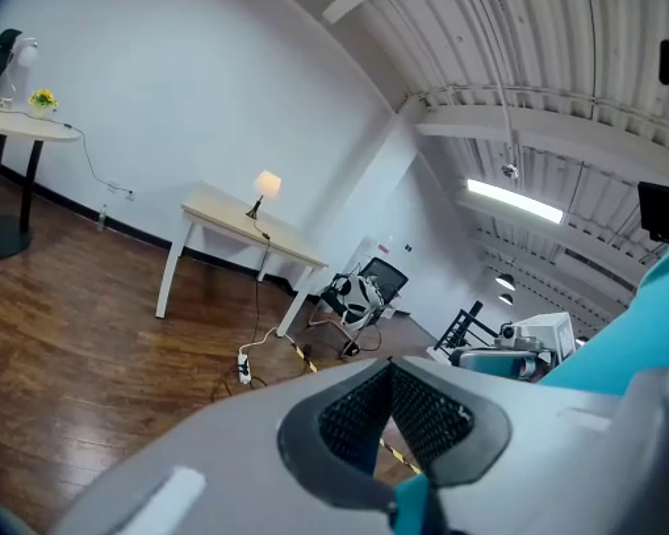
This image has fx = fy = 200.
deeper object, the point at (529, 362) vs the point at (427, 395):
the point at (529, 362)
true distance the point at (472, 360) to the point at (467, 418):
0.183 m
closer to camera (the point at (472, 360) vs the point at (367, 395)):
the point at (367, 395)
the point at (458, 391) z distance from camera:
0.059 m
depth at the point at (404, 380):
0.084 m
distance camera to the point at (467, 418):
0.046 m
